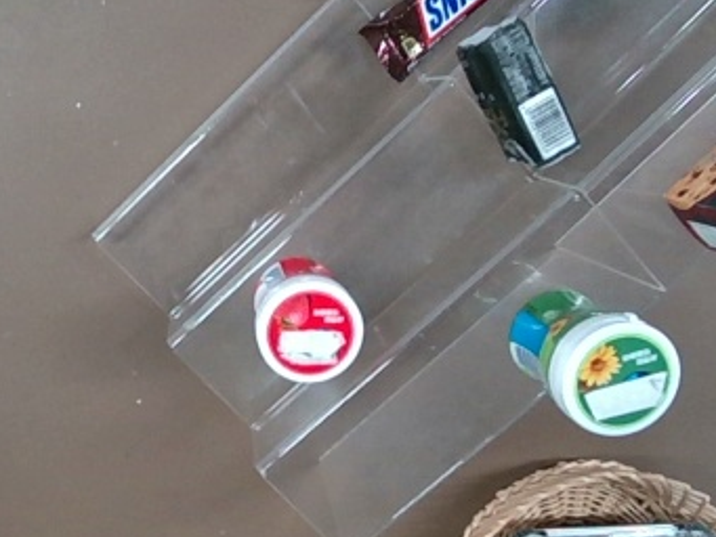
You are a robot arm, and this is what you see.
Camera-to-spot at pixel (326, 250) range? 57.1 cm
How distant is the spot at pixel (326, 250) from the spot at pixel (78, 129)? 18.1 cm
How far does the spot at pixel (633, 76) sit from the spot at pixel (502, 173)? 9.7 cm
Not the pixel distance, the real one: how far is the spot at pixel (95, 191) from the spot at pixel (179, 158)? 6.0 cm
